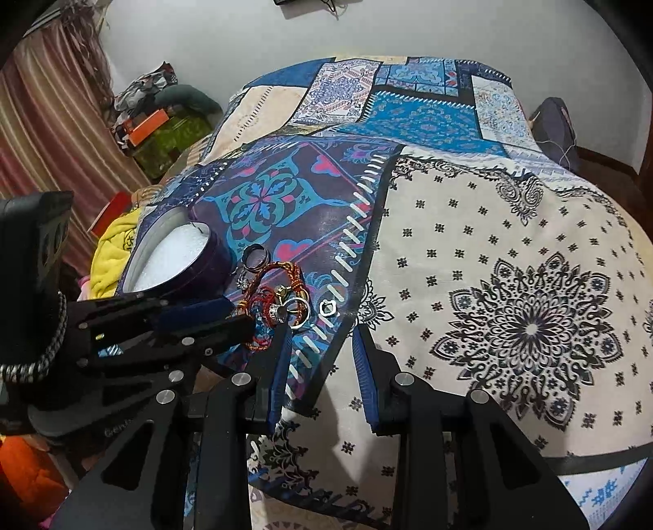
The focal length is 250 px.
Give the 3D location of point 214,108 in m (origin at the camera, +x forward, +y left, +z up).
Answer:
(1.350, 0.707, 1.100)

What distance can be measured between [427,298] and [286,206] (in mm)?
128

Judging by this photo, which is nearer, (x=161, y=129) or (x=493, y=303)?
(x=493, y=303)

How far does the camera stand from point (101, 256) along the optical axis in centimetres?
43.9

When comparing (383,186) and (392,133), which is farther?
(392,133)

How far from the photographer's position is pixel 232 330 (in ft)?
0.467

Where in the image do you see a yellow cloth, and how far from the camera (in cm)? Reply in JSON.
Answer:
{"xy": [110, 245], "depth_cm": 44.6}

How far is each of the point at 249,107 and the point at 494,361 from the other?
67.2 cm

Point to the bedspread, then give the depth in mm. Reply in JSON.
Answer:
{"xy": [510, 265], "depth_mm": 125}

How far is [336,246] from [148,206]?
448 mm

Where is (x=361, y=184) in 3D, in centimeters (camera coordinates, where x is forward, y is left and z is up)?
(18.1, -3.3, 6.4)

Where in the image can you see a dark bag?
(551, 118)

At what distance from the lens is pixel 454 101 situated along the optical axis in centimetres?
37.9

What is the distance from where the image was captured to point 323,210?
0.183 meters

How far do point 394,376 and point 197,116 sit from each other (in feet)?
6.226

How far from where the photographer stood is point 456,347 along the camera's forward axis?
0.108m

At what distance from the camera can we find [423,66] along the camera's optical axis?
424 mm

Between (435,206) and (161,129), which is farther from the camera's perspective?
(161,129)

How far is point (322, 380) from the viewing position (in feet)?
0.417

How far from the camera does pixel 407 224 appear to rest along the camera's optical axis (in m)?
0.164

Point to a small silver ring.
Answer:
(327,308)
